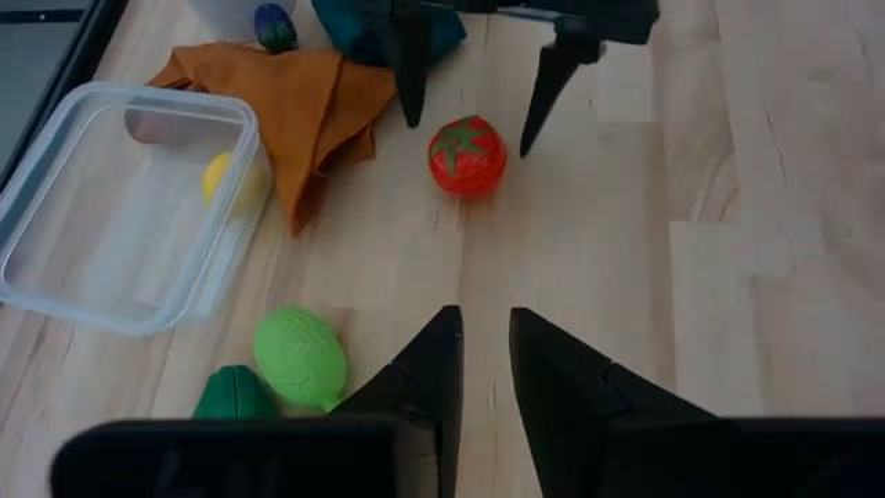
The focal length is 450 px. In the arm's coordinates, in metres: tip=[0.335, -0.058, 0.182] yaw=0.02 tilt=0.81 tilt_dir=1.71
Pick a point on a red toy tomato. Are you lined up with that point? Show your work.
Red toy tomato: at (468, 150)
Going straight down, the gripper lands at: (500, 415)
Offset right in the picture ≈ -0.011 m
Offset up in the picture ≈ 0.158 m
Picture right, in the arm's axes = (cos(yaw), sin(yaw)) = (cos(0.02), sin(0.02)) = (1.000, 0.020)
Picture up, in the arm's axes = (-sin(yaw), cos(yaw)) = (-0.020, 1.000)
Move = offset right × picture right + offset up × picture up = -0.011 × (1.000, 0.020) + 0.158 × (-0.020, 1.000) = (-0.014, 0.158) m
Goal = tip + move = (0.335, -0.058) + (-0.014, 0.158) = (0.321, 0.100) m
Distance to move = √((-0.014)² + 0.158²) = 0.159 m
Lined up (within 0.02 m)? 0.159 ≥ 0.02, so no
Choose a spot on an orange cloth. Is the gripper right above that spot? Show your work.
Orange cloth: at (318, 96)
Going straight down, the gripper lands at: (500, 415)
Offset right in the picture ≈ -0.120 m
Offset up in the picture ≈ 0.217 m
Picture right, in the arm's axes = (cos(yaw), sin(yaw)) = (cos(0.02), sin(0.02)) = (1.000, 0.020)
Picture up, in the arm's axes = (-sin(yaw), cos(yaw)) = (-0.020, 1.000)
Move = offset right × picture right + offset up × picture up = -0.120 × (1.000, 0.020) + 0.217 × (-0.020, 1.000) = (-0.124, 0.215) m
Goal = tip + move = (0.335, -0.058) + (-0.124, 0.215) = (0.211, 0.157) m
Distance to move = √((-0.124)² + 0.215²) = 0.248 m
Lined up (within 0.02 m)? 0.248 ≥ 0.02, so no
